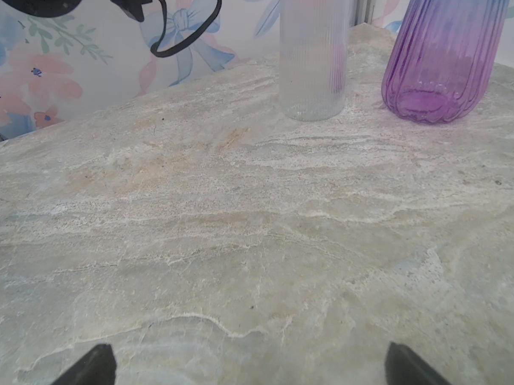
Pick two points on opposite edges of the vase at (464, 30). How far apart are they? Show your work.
Physical size ~ 9.4 cm
Edge pixels: (405, 14), (499, 40)
Size in the image = sqrt((499 - 405)**2 + (40 - 14)**2) = 98 px
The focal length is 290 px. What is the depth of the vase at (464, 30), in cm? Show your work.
Depth = focal length * physical size / size in the image = 290 * 9.4 / 98 = 27.8 cm
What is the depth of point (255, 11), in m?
0.536
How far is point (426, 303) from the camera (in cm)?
19.4
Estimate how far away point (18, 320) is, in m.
0.220
